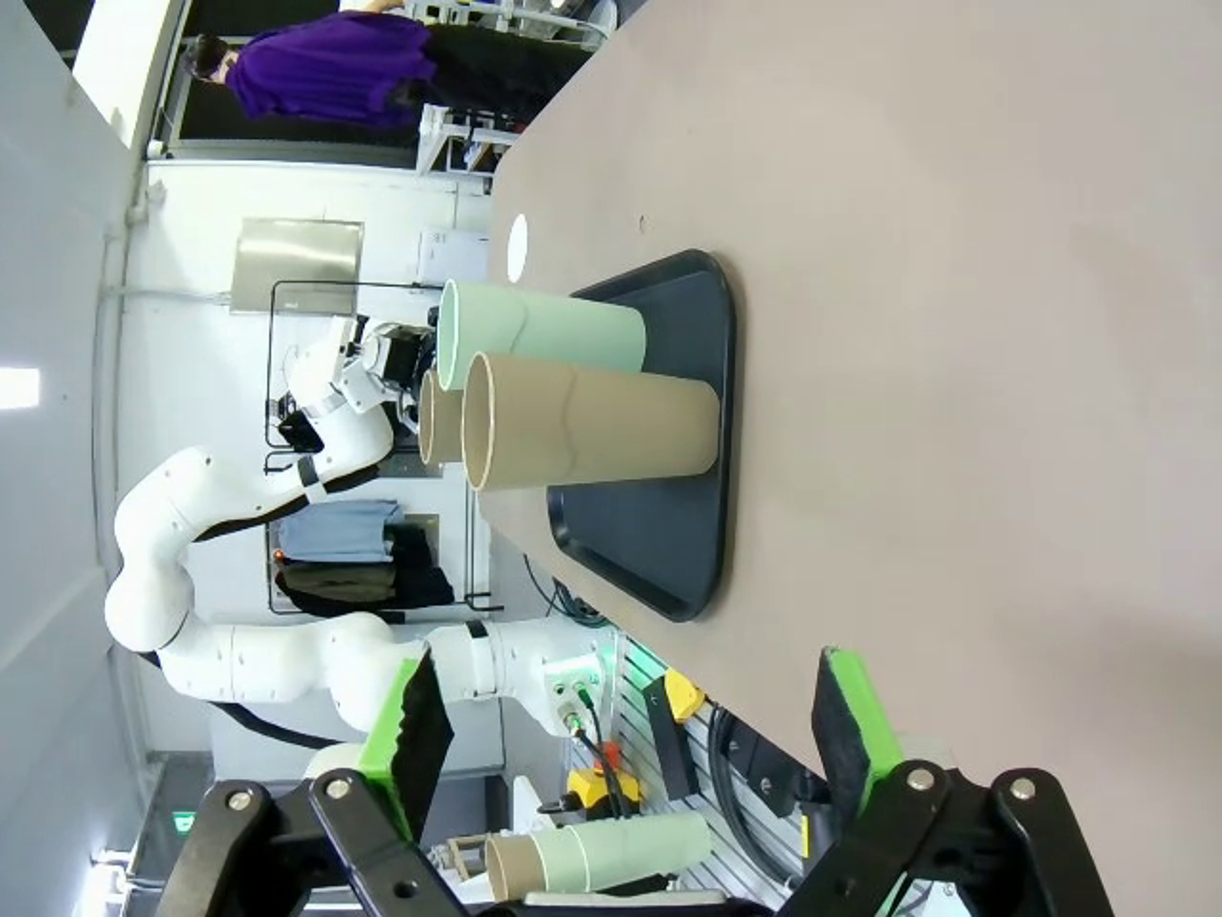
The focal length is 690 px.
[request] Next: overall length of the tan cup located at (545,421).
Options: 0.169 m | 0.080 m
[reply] 0.169 m
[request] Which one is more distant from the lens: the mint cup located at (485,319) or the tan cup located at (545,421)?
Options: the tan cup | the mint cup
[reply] the mint cup
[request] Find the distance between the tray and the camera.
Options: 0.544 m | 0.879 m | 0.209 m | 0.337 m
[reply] 0.544 m
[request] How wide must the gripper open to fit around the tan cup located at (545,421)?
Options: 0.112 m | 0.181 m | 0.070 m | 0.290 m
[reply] 0.070 m
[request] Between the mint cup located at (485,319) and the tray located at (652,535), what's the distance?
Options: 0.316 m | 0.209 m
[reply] 0.209 m
